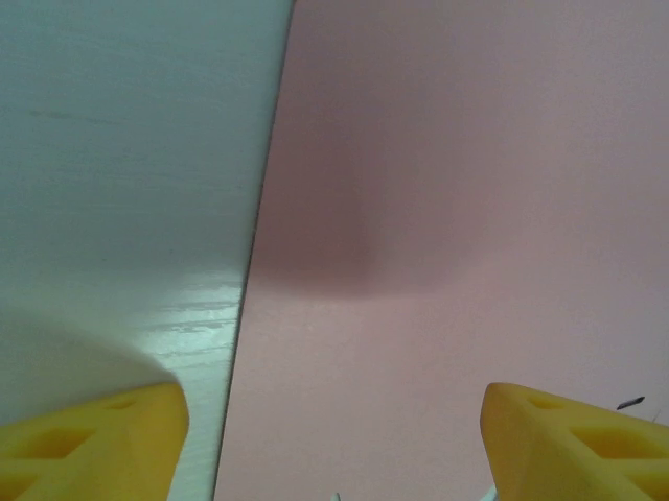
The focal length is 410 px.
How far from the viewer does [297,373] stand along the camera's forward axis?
10.8cm

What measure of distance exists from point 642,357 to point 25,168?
28.7 cm

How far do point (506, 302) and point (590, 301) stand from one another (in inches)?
2.26

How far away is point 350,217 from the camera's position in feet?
0.318

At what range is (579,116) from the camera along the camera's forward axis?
12.4cm

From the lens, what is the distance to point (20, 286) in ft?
0.229

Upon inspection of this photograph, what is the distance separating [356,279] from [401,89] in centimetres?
4.6

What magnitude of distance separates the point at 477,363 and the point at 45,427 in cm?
12.9

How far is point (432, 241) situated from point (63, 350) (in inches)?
3.52

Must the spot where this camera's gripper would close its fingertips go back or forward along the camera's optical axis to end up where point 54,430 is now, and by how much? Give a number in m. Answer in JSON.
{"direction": "back", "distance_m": 0.022}

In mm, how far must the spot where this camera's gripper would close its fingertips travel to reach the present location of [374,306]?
29

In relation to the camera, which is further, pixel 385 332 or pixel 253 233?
pixel 385 332

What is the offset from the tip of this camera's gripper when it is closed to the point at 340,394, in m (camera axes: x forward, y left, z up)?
(0.026, -0.001, -0.007)

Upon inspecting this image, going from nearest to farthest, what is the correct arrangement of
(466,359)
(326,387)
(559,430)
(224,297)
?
(559,430) < (224,297) < (326,387) < (466,359)

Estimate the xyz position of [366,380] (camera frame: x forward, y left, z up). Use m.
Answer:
(0.122, -0.010, -0.039)

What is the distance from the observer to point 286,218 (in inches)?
3.49

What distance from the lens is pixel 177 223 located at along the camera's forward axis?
7.9 centimetres

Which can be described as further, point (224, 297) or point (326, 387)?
point (326, 387)

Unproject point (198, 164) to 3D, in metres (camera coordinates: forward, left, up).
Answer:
(0.076, 0.025, 0.016)

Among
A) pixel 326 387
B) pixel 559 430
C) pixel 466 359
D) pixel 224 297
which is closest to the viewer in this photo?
pixel 559 430

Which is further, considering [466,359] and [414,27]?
[466,359]

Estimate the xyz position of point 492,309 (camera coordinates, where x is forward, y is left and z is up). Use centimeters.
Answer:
(13.9, -5.5, -2.0)

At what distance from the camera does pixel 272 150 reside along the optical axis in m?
0.082

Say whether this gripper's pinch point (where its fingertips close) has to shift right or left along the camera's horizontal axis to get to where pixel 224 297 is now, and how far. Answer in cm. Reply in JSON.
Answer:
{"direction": "left", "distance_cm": 2.5}

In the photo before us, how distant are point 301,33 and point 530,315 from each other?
128mm

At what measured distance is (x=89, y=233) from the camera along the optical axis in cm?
7.2

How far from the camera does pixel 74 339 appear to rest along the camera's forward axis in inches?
3.06
